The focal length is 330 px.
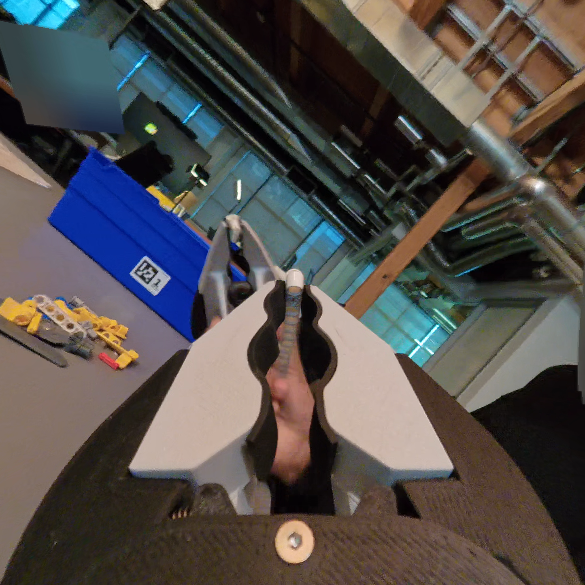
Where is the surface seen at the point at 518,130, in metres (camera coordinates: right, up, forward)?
(1.800, 1.253, 2.664)

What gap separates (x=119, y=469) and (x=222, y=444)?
2.0 cm

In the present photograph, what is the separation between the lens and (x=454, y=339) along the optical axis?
3779mm

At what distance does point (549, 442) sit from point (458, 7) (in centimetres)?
356.7

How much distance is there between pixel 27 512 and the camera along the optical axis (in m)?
0.11

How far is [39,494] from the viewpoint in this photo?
122mm

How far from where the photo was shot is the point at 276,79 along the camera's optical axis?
188.09 inches

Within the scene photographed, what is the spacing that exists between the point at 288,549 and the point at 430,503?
1.05 inches

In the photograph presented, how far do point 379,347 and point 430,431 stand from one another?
31 mm

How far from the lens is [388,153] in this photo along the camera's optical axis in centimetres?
431.6

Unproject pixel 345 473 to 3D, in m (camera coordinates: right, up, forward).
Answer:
(0.012, -0.040, 0.068)

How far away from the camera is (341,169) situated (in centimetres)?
495.3

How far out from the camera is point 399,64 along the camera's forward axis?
2438 mm

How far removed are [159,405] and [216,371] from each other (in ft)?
0.05

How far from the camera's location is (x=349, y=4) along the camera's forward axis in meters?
2.41

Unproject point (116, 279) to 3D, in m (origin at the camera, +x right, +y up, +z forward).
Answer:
(-0.213, 0.012, 0.407)

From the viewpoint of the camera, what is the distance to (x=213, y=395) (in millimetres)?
79

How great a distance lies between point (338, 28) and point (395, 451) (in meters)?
3.23
